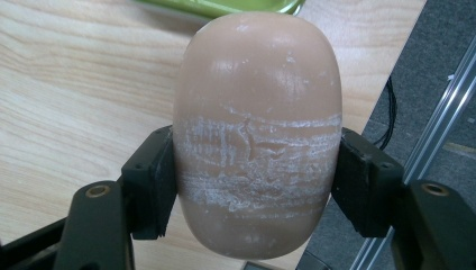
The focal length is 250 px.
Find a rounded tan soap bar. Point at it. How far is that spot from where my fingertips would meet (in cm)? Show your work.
Where the fingertips would meet: pixel (256, 149), depth ≈ 11.2 cm
Rounded tan soap bar: pixel (258, 105), depth ≈ 7.1 cm
Ahead = object depth − fingertip depth = 7.1 − 11.2 = -4.1 cm
Right of the fingertips ≈ -0.3 cm
Down from the fingertips ≈ -1.5 cm
Straight-line distance = √(ahead² + right² + down²) = √((-4.1)² + (-0.3)² + (-1.5)²) = 4.4 cm
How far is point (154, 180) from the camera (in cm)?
6.8
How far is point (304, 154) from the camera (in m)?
0.08
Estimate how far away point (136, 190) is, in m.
0.07
